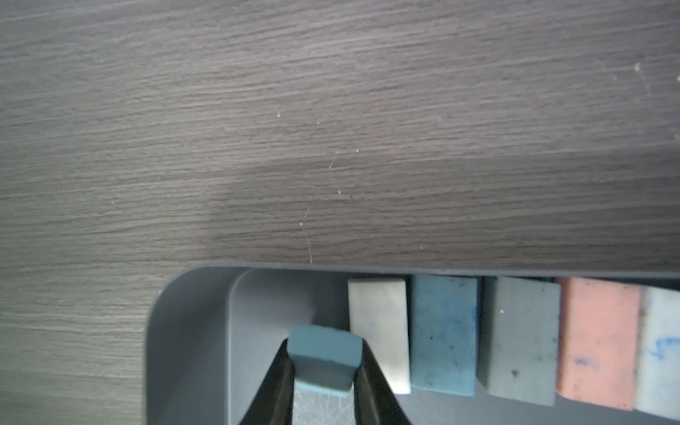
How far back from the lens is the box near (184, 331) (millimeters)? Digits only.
97
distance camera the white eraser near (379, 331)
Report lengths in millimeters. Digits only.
102
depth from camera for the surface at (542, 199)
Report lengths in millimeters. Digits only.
104
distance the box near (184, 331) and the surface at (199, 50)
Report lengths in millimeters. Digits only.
129
